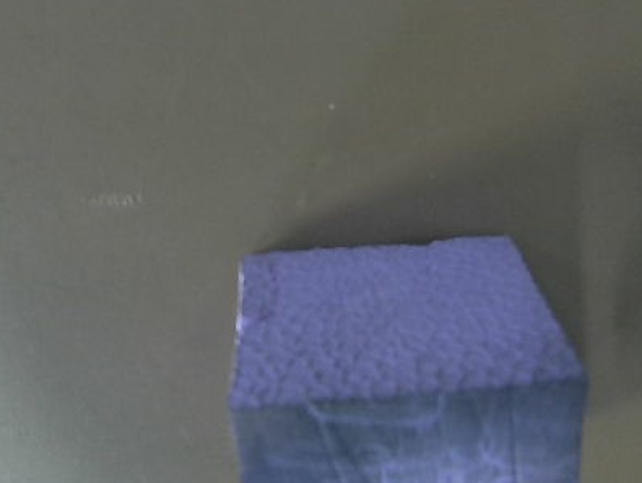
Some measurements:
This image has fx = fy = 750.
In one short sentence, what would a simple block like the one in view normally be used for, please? A block like this is normally used for stacking, building or supporting things.
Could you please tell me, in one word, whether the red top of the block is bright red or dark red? Purple
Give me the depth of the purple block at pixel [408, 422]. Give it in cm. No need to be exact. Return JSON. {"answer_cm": 13}
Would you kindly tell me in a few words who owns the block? Sorry, I can't tell.
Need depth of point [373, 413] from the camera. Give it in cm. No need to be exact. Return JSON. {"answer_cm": 13}
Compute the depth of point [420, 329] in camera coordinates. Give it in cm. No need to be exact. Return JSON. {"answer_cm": 14}
